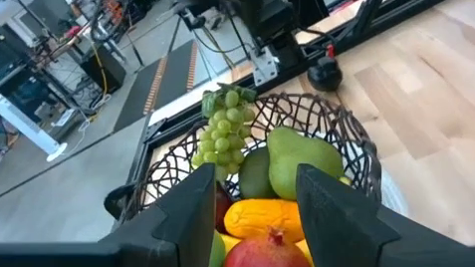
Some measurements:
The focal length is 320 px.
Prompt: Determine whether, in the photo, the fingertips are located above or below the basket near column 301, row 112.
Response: The fingertips appear below the basket near column 301, row 112 in the photo.

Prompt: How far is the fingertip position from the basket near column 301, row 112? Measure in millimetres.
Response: Something like 321 millimeters.

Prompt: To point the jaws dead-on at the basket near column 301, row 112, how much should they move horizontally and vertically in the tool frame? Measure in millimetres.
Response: It's 84 millimeters to the right and 77 millimeters down.

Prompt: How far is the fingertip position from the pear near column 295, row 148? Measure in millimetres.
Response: Something like 243 millimeters.

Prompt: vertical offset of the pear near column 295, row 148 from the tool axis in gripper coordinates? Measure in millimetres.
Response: In the end effector's frame, the vertical correction needed to align with the pear near column 295, row 148 is 91 millimeters down.

